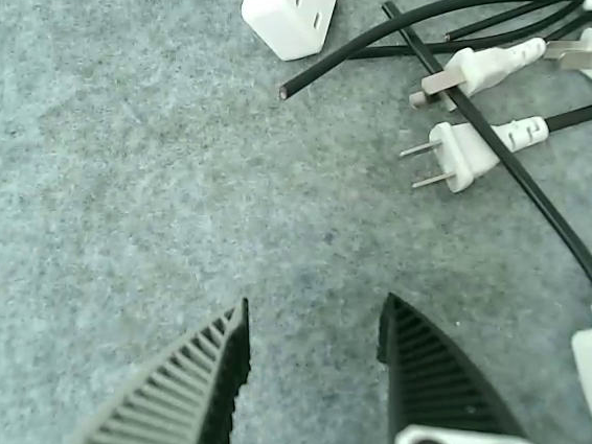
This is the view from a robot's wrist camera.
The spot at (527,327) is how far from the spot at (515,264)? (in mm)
Roughly 21mm in a straight line.
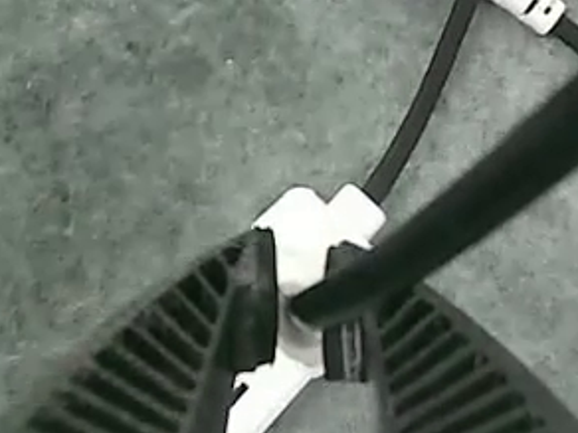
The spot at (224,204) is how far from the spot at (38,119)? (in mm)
Roughly 43mm in a straight line.
